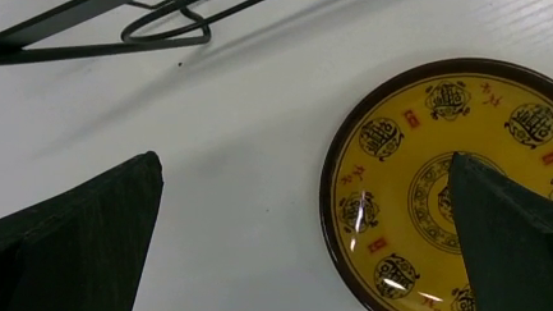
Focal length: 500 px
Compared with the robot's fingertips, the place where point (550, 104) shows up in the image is higher.
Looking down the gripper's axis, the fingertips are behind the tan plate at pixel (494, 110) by 7.7 cm.
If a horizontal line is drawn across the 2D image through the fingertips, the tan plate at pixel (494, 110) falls above it.
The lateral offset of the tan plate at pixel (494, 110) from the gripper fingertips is 9.3 cm right.
